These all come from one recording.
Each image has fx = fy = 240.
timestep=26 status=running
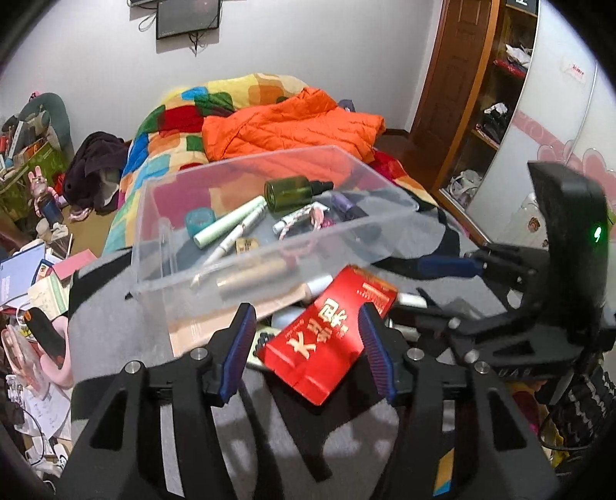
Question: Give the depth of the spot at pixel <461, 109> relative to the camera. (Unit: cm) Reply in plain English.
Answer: It's roughly 145.8 cm from the lens.

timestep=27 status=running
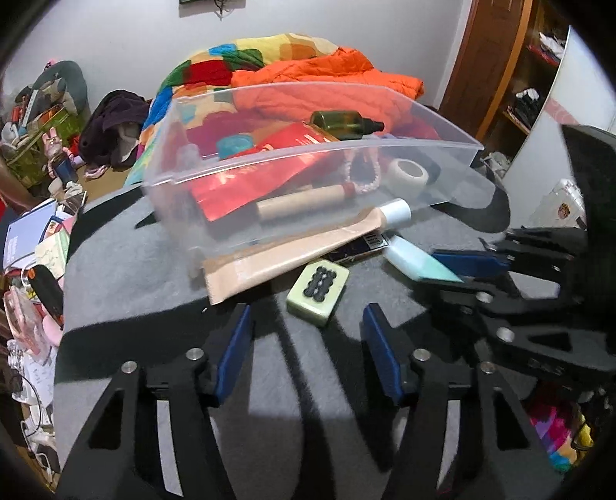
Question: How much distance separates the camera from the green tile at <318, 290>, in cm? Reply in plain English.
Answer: Somewhere near 12.7 cm.

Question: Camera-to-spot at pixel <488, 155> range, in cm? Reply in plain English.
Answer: That's 116.2 cm.

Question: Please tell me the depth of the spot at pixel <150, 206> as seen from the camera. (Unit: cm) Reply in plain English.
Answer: Close to 17.5 cm.

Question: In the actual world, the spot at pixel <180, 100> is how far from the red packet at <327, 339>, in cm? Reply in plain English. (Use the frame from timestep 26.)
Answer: Roughly 88.3 cm.

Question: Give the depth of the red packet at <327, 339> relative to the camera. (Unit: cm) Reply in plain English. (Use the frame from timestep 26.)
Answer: About 15.9 cm.

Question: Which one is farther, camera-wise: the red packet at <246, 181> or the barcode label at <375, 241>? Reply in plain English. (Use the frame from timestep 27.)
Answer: The farther one is the barcode label.

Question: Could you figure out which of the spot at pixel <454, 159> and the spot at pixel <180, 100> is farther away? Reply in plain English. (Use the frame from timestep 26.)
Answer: The spot at pixel <454, 159>, it's more distant.

